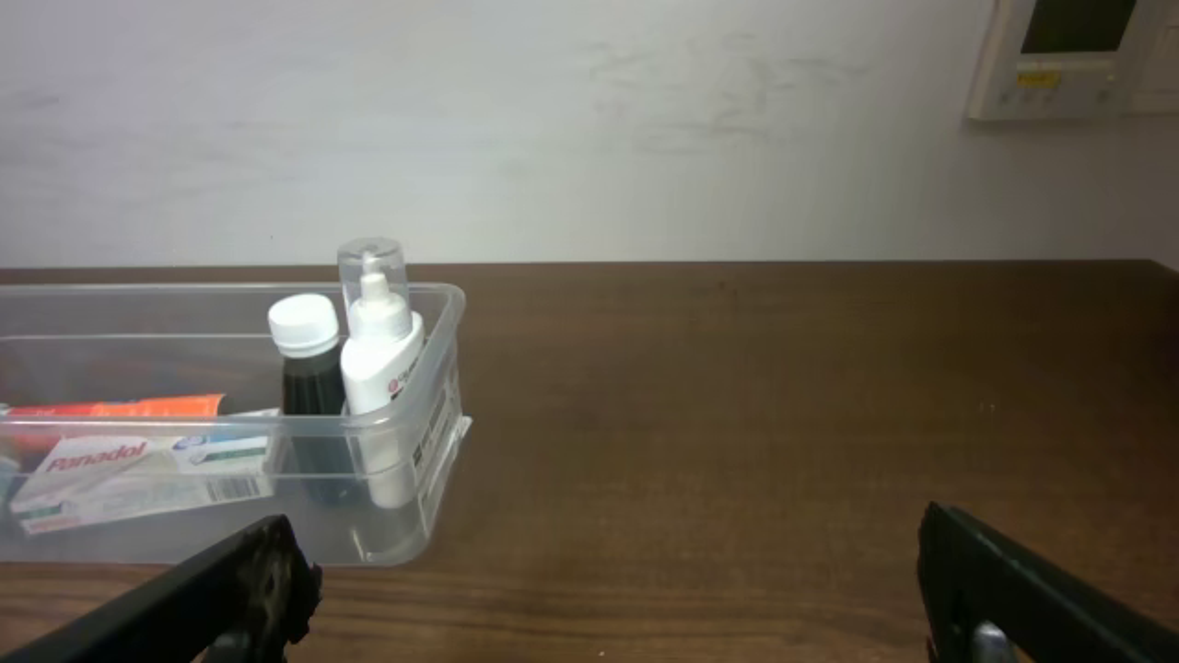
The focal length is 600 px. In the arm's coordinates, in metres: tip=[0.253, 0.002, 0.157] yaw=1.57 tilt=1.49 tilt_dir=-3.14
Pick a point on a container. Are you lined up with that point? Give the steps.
Container: pixel (100, 341)
Going straight down, the gripper lands: below the picture
Error right in the picture ~ -0.313 m
Error up in the picture ~ 0.257 m
Picture right, in the arm's axes = (cos(yaw), sin(yaw)) = (cos(1.57), sin(1.57)) = (0.001, 1.000)
Picture up, in the arm's axes = (-sin(yaw), cos(yaw)) = (-1.000, 0.001)
Move = error right * picture right + error up * picture up = -0.313 * (0.001, 1.000) + 0.257 * (-1.000, 0.001) = (-0.257, -0.313) m
New position = tip + move = (0.253, 0.002) + (-0.257, -0.313) = (-0.004, -0.311) m
Length of the move = sqrt((-0.257)**2 + (-0.313)**2) = 0.405 m
Lined up (within 0.02 m)? 0.405 >= 0.02, so no
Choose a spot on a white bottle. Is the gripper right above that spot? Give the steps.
White bottle: pixel (387, 339)
Going straight down, the gripper lands: below the picture
Error right in the picture ~ -0.099 m
Error up in the picture ~ 0.187 m
Picture right, in the arm's axes = (cos(yaw), sin(yaw)) = (cos(1.57), sin(1.57)) = (0.001, 1.000)
Picture up, in the arm's axes = (-sin(yaw), cos(yaw)) = (-1.000, 0.001)
Move = error right * picture right + error up * picture up = -0.099 * (0.001, 1.000) + 0.187 * (-1.000, 0.001) = (-0.187, -0.099) m
New position = tip + move = (0.253, 0.002) + (-0.187, -0.099) = (0.066, -0.097) m
Length of the move = sqrt((-0.187)**2 + (-0.099)**2) = 0.212 m
Lined up (within 0.02 m)? 0.212 >= 0.02, so no
